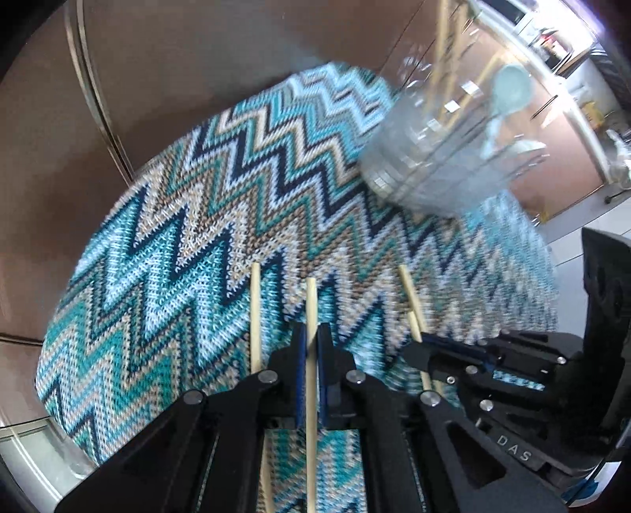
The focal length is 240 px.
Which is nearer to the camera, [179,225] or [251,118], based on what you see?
[179,225]

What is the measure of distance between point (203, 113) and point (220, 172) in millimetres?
91

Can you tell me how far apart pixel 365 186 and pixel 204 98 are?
0.636 feet

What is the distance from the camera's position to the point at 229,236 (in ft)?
0.505

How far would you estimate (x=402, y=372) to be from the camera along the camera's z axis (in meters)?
0.150

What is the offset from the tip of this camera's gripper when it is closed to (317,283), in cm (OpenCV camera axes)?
(0.4, -2.3, 2.8)

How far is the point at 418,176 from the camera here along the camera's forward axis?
0.535 feet

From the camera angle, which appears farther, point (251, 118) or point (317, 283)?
point (251, 118)

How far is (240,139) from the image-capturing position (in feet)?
0.589

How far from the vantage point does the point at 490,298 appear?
0.684ft

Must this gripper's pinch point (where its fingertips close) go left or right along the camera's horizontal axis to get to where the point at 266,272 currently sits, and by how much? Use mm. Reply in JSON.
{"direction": "left", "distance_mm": 29}

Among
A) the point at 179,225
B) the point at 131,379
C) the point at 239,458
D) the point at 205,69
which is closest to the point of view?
the point at 239,458

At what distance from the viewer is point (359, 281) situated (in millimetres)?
168

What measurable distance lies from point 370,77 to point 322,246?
305 mm

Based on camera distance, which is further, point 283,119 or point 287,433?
point 283,119

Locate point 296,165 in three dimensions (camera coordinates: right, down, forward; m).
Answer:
(-0.013, -0.081, 0.186)

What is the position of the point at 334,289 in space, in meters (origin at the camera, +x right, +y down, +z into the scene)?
(0.015, 0.015, 0.160)

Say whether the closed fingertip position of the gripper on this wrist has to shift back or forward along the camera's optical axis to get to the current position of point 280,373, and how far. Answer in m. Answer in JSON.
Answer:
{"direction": "back", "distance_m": 0.048}

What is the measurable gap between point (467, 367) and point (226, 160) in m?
0.217

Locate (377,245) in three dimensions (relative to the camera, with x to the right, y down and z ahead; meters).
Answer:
(0.051, -0.016, 0.184)

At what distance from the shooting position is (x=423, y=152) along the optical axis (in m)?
0.140

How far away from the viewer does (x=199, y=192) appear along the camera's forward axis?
0.512 feet

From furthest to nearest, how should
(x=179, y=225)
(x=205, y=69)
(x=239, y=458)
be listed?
(x=205, y=69) > (x=179, y=225) > (x=239, y=458)

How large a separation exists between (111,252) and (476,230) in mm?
351

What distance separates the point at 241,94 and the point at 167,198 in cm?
14.9

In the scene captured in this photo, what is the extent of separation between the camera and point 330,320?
0.152m

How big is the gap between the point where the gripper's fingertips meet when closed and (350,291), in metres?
0.045
